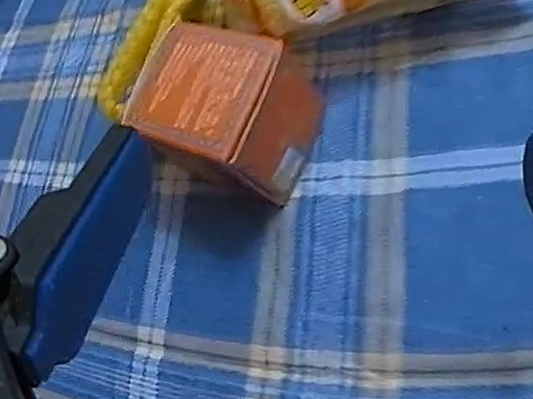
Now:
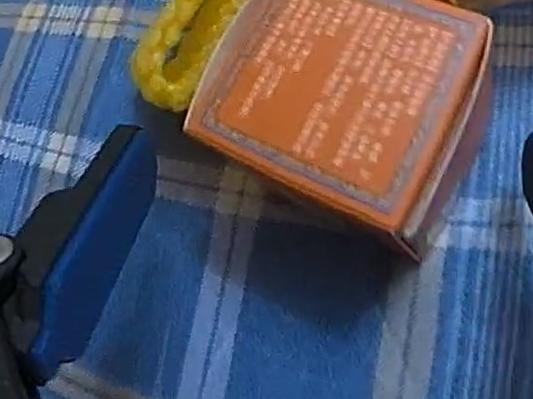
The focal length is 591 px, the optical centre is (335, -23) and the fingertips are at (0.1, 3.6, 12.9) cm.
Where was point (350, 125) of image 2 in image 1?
[202, 108]
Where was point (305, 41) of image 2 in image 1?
[182, 67]
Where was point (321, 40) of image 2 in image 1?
[190, 65]
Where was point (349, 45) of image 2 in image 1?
[203, 66]
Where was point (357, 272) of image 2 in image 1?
[245, 219]
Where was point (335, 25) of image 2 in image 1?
[198, 56]
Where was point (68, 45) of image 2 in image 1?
[67, 105]
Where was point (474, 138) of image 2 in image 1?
[307, 123]
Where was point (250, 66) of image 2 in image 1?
[154, 86]
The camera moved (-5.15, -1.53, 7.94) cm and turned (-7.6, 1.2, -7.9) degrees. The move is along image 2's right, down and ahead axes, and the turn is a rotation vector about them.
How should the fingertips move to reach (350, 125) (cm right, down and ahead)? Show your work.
Match in image 1: (202, 108)
Lens distortion: small
Without the rotation = (202, 108) rotated by (7.6, -1.2, 7.9) degrees = (180, 8)
Shift in x = 180 - 350 = -170 px
Pixels from centre = 180 - 335 = -155 px
Depth = (focal length · move right - pixels from centre · move ahead) / shift = (591 · (-5.15) - (-155) · 7.94) / (-170) = (-3043.65 - (-1230.7)) / (-170) = -1812.95 / (-170) = 10.7 cm
Right of the camera = (x - centre x) · depth / focal length = (350 - 335) · 10.7 / 591 = 0.3 cm
Down from the camera = (y - centre y) · depth / focal length = (125 - (-23)) · 10.7 / 591 = 2.7 cm
From the fingertips = (right, down, depth) - fingertips = (0.3, 2.7, 10.7) - (0.1, 3.6, 12.9) = (0.2, -0.9, -2.2) cm
Would closing now pinch that exact spot? maybe
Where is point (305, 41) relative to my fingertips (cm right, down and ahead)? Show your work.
Match in image 1: (182, 67)
Lens distortion: small
Without the rotation = (182, 67) rotated by (7.6, -1.2, 7.9) degrees = (165, -34)
Shift in x = 165 - 305 = -140 px
Pixels from centre = 165 - 335 = -170 px
Depth = (focal length · move right - pixels from centre · move ahead) / shift = (591 · (-5.15) - (-170) · 7.94) / (-140) = (-3043.65 - (-1349.8)) / (-140) = -1693.85 / (-140) = 12.1 cm
Right of the camera = (x - centre x) · depth / focal length = (305 - 335) · 12.1 / 591 = -0.6 cm
Down from the camera = (y - centre y) · depth / focal length = (41 - (-23)) · 12.1 / 591 = 1.3 cm
From the fingertips = (right, down, depth) - fingertips = (-0.6, 1.3, 12.1) - (0.1, 3.6, 12.9) = (-0.7, -2.3, -0.8) cm
Would closing now pinch that exact spot? no
